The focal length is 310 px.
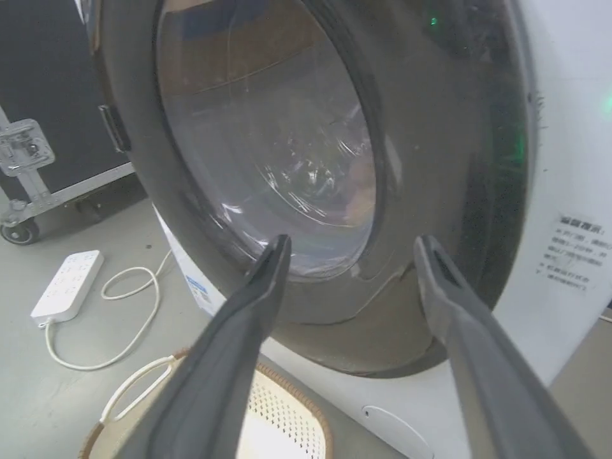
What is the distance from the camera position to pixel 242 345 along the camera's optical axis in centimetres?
7.6

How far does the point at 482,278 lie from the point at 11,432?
33.17 inches

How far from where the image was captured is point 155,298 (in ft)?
2.74

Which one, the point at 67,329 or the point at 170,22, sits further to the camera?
the point at 67,329

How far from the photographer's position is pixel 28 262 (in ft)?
3.35

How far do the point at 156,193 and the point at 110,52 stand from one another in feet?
0.58

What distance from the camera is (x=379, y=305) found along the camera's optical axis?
0.23 m

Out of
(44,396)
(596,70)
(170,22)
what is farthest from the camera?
(44,396)

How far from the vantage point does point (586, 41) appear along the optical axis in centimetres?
11.9

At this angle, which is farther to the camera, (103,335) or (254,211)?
(103,335)

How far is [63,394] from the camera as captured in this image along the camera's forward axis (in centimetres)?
64.7

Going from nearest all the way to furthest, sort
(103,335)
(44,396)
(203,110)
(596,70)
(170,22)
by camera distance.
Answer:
(596,70)
(170,22)
(203,110)
(44,396)
(103,335)

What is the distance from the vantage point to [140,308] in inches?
32.02

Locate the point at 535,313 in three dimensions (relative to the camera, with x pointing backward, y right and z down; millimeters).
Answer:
(-198, 159, 59)

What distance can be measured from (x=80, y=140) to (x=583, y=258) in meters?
1.21

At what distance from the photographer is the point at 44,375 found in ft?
2.26

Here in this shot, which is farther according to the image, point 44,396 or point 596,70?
point 44,396

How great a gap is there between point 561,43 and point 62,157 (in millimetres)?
1183

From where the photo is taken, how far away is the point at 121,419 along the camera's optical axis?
458mm

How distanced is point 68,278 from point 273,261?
101.2 cm

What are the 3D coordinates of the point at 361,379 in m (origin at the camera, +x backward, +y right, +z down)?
(-0.417, 0.075, 0.204)

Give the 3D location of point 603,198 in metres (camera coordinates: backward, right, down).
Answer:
(-0.142, 0.154, -0.016)

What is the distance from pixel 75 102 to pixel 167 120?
0.77 m
